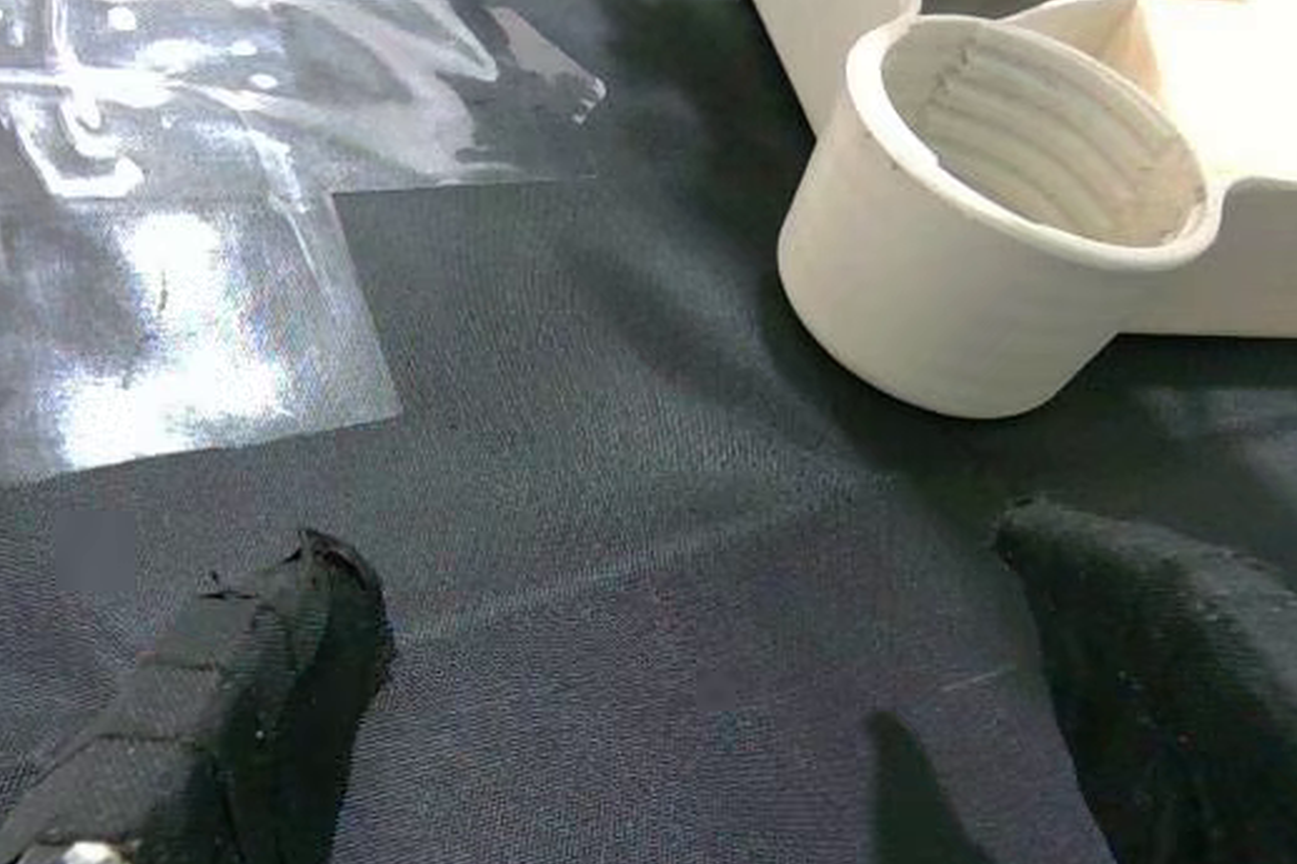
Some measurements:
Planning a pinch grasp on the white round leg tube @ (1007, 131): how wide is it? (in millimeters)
57 millimeters
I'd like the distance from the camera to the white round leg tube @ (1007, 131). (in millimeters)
189 millimeters
